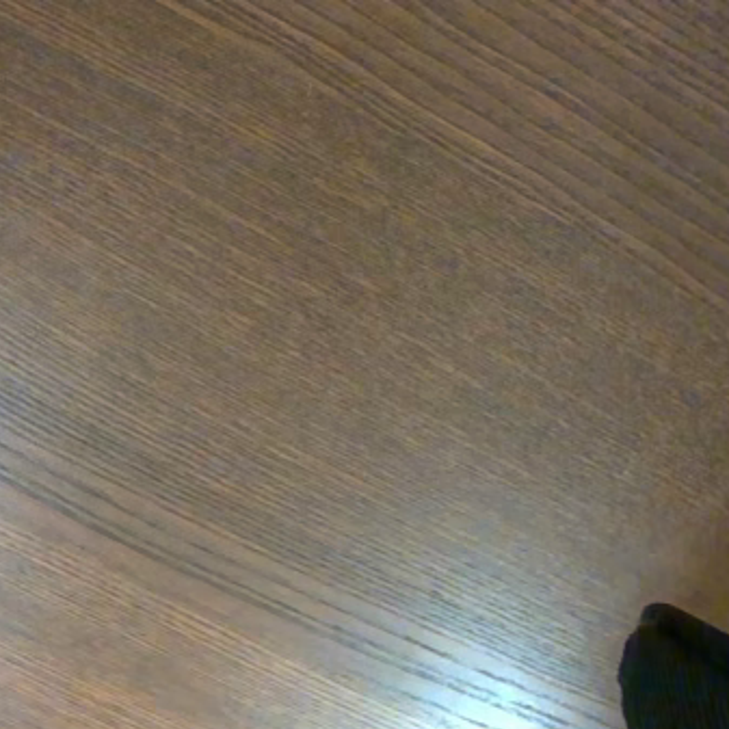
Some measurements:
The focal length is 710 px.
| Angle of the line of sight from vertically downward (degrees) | 13° |
